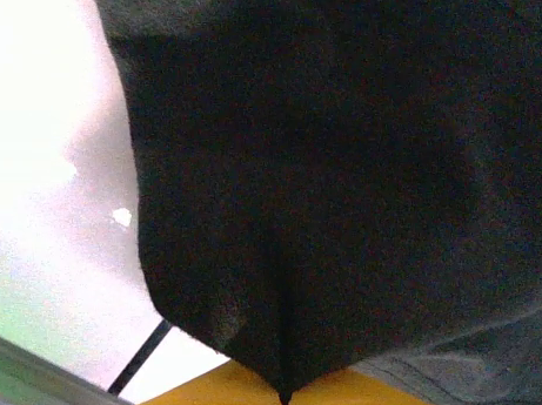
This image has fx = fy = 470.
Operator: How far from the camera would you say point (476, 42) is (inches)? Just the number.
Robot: 4.8
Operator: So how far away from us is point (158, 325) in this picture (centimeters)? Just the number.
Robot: 14.2
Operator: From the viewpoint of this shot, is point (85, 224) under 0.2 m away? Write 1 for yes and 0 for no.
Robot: 1
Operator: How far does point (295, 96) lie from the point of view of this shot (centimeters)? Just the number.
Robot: 11.4
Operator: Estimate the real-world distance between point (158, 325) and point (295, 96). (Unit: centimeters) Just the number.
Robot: 8.0
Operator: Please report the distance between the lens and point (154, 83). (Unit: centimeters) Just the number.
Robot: 11.2
